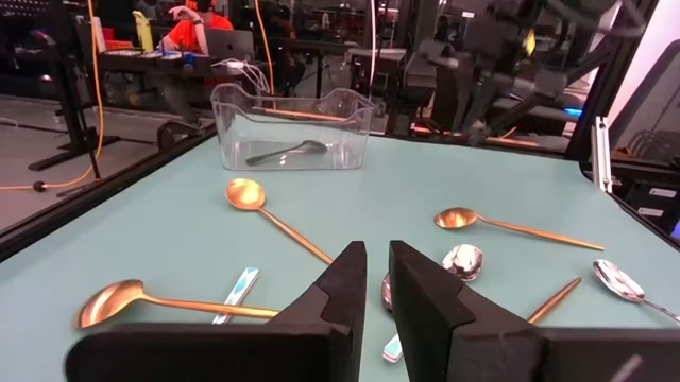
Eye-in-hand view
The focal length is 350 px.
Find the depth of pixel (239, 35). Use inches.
Close to 93.0 inches.
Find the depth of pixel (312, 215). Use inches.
Close to 17.9 inches.
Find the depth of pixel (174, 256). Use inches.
Close to 14.0 inches.
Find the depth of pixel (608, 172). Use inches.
Close to 25.7 inches.
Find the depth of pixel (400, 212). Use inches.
Close to 19.1 inches.
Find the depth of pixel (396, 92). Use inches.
Close to 27.4 inches.
